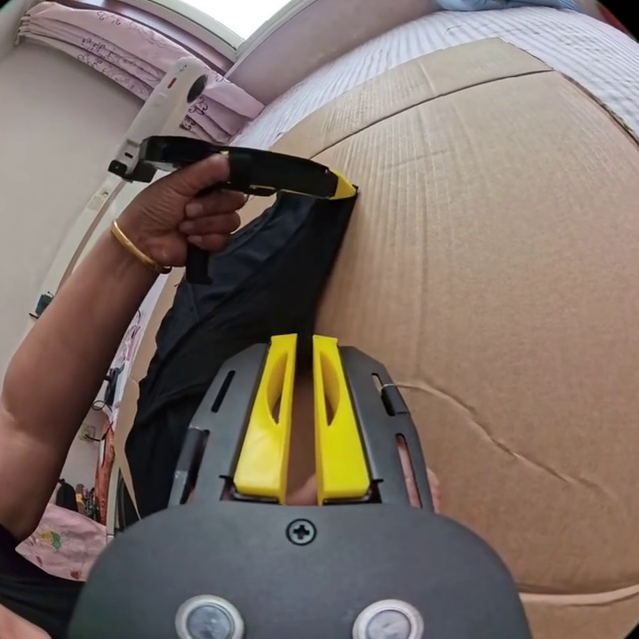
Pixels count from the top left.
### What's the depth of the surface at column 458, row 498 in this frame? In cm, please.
14.0 centimetres

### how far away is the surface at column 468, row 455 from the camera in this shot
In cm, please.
15.1 centimetres

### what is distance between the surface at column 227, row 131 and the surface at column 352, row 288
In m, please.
2.783 metres

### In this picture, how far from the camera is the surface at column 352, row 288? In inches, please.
11.9 inches

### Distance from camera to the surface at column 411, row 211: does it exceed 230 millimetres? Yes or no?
yes

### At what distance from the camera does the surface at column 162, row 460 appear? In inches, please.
17.3 inches

